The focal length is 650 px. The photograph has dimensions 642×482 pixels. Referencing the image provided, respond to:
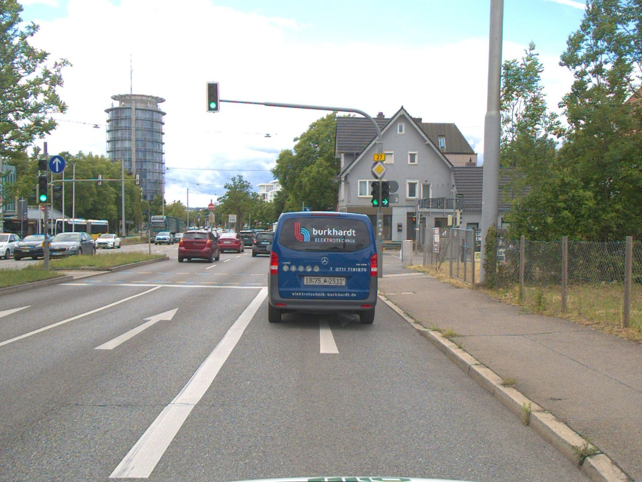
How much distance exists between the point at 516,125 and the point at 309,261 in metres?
8.69

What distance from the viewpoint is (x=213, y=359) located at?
26.0 ft

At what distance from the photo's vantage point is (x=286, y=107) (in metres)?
22.5

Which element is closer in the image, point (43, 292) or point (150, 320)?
point (150, 320)

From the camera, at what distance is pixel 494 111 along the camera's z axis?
52.1 ft

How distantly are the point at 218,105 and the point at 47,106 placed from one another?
6472 millimetres

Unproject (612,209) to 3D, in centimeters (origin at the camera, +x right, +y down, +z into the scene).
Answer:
(700, -71, 1550)

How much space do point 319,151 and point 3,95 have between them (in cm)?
5768

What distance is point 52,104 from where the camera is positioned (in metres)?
16.6

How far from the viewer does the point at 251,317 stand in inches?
472

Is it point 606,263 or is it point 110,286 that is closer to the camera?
point 606,263

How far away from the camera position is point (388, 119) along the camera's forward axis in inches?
2486

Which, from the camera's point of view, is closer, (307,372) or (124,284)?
(307,372)

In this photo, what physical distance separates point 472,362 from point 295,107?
1616cm

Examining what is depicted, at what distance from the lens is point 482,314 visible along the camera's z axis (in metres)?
11.9

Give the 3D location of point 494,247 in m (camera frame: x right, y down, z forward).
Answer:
(4.22, 0.15, 15.69)

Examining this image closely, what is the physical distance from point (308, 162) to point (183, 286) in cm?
5719

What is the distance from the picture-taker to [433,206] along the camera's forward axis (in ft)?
192

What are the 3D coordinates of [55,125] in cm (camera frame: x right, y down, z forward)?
(-772, -320, 1891)

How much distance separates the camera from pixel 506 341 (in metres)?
8.64

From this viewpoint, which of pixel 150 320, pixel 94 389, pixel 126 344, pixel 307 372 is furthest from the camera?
pixel 150 320

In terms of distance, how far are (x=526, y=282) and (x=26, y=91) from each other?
1302 cm

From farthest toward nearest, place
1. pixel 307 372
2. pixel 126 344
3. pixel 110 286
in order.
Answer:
pixel 110 286 > pixel 126 344 > pixel 307 372
